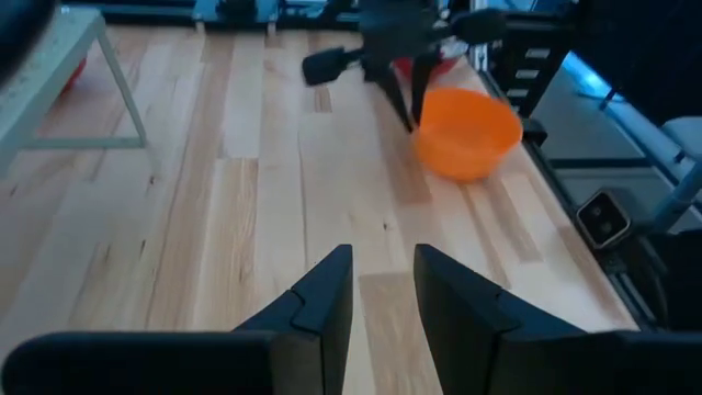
**Estimate the real-world distance between the spot at x=279, y=52 and the spot at x=640, y=117.**
Approximately 2541 millimeters.

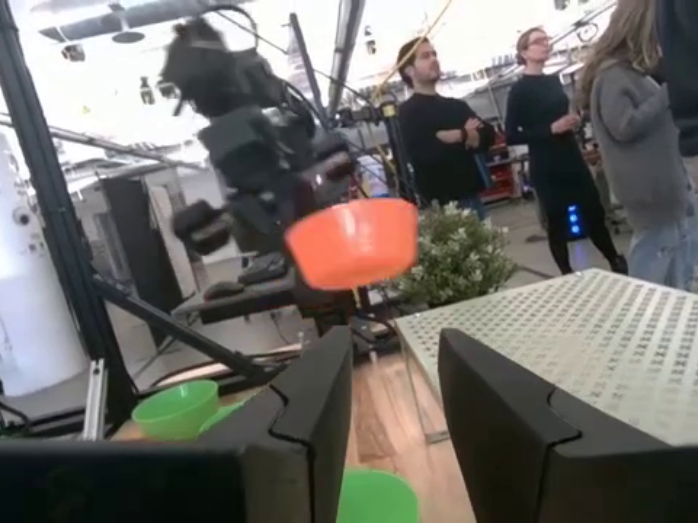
**Estimate the real-world distance between the spot at x=370, y=238 and the spot at x=205, y=352.**
Approximately 519 millimeters.

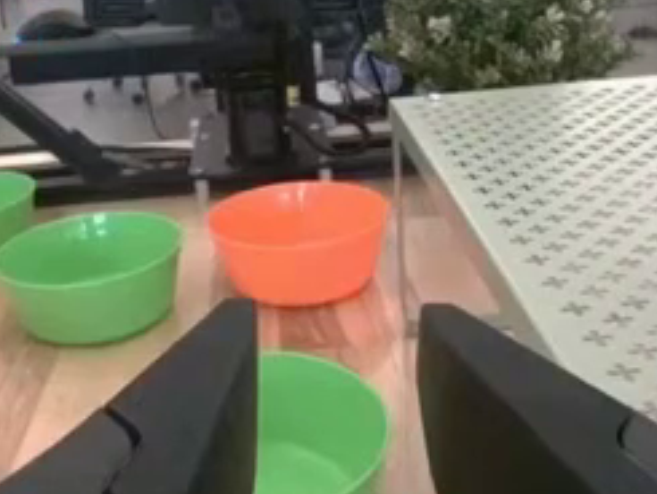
**Estimate the real-world distance between the spot at x=596, y=140 and the spot at x=307, y=111.**
Approximately 484 millimeters.

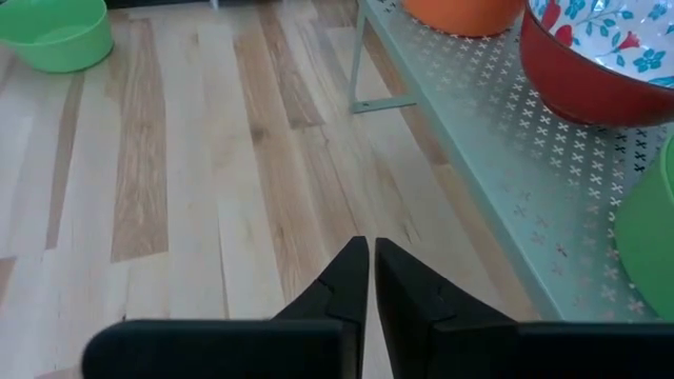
**Estimate the real-world distance between the spot at x=486, y=300 and the spot at x=105, y=47.**
Approximately 513 millimeters.

